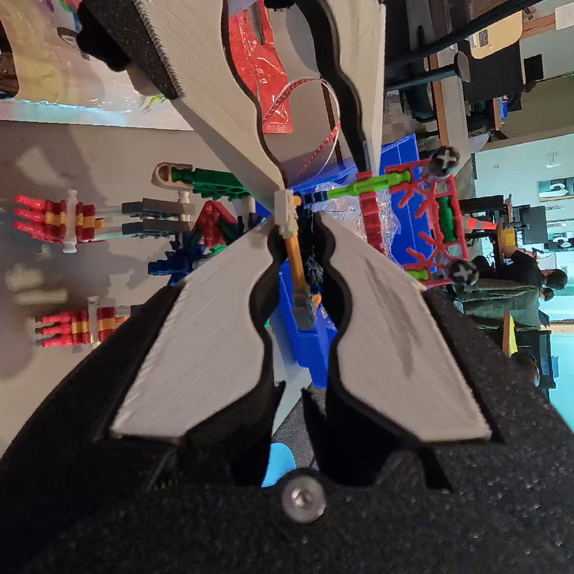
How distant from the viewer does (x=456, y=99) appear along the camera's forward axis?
5.869 ft

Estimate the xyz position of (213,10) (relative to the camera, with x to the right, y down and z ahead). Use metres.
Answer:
(-0.021, -0.083, 0.108)

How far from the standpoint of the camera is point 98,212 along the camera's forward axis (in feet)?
0.706

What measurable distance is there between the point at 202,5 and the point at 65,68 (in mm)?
152

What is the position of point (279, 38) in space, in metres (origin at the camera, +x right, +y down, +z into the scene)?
(-0.007, -0.286, 0.412)

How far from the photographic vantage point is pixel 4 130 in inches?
7.87

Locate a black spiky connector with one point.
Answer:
[313, 269]

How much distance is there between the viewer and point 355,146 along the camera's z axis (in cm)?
14.4

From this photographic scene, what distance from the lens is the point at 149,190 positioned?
0.894 feet

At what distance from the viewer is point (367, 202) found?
0.478 ft

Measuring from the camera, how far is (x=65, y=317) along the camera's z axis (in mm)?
215

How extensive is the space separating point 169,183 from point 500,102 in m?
4.515

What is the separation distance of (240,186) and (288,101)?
0.988 ft

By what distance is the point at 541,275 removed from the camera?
3.308 m

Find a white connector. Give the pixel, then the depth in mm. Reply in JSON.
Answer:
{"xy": [285, 209], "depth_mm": 119}

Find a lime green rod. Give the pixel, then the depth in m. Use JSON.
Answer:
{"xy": [367, 185], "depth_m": 0.140}

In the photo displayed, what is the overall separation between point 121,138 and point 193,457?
249mm
